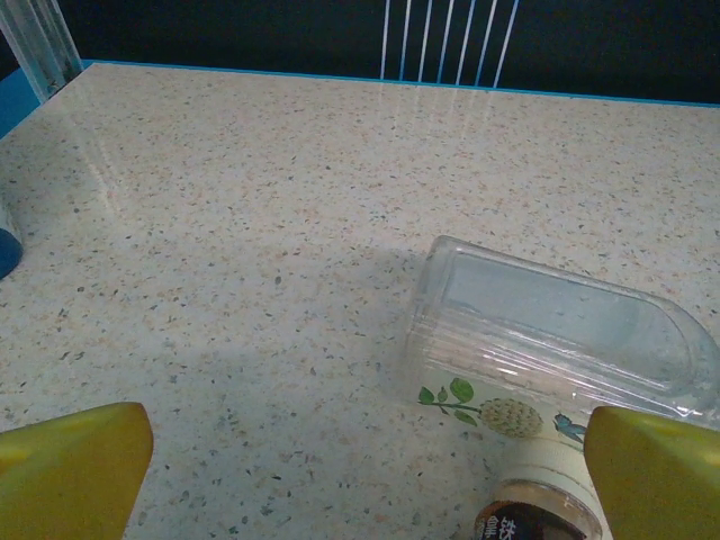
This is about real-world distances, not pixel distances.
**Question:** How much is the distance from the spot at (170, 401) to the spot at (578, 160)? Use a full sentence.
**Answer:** A straight line from the spot at (170, 401) to the spot at (578, 160) would be 31.1cm long.

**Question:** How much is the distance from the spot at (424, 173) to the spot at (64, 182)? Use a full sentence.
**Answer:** A straight line from the spot at (424, 173) to the spot at (64, 182) would be 23.5cm long.

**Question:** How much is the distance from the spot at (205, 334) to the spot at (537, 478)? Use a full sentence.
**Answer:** A straight line from the spot at (205, 334) to the spot at (537, 478) would be 14.9cm long.

